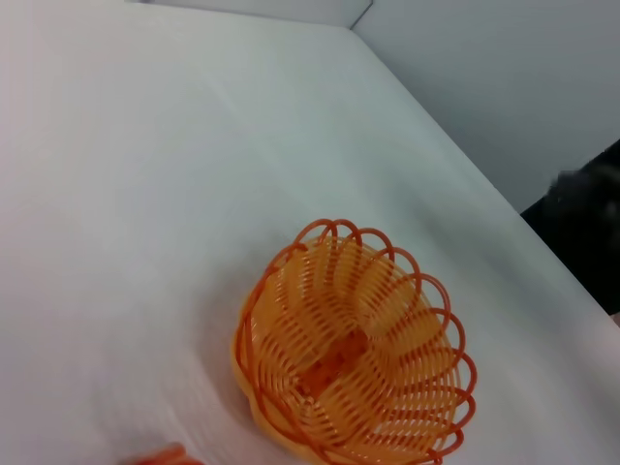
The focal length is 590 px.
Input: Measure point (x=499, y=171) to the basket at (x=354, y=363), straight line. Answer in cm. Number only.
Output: 51.2
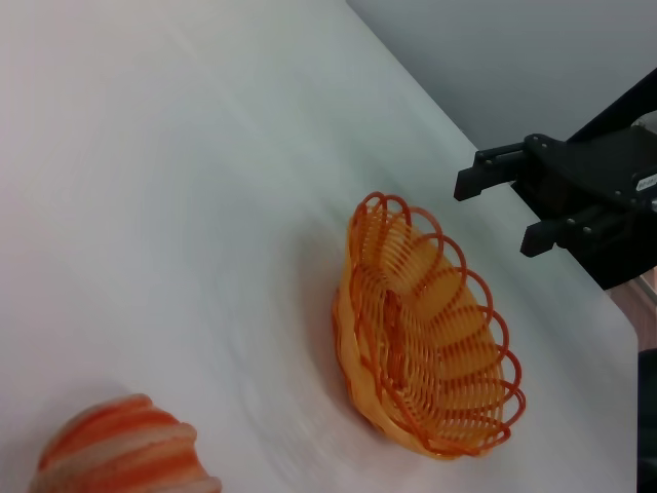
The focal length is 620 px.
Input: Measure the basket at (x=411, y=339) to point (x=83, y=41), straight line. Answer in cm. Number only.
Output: 27.0
